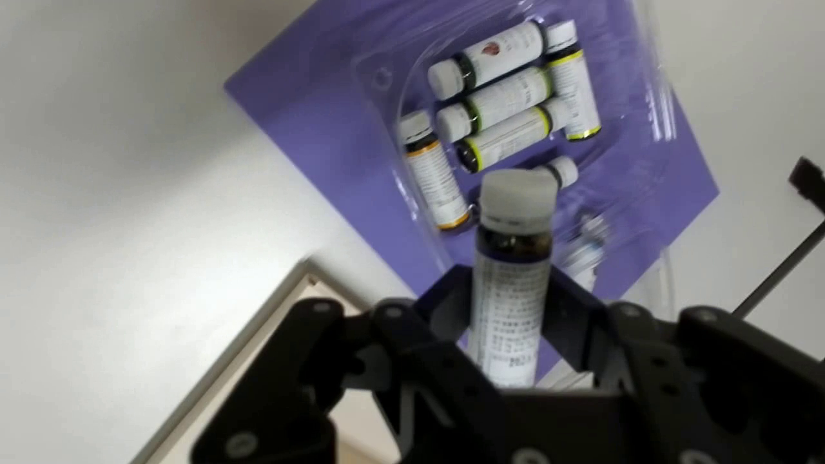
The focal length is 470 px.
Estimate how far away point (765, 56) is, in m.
0.42
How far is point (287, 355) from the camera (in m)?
0.10
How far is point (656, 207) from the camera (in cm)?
41.6
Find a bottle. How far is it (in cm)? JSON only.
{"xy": [428, 162], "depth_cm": 30.3}
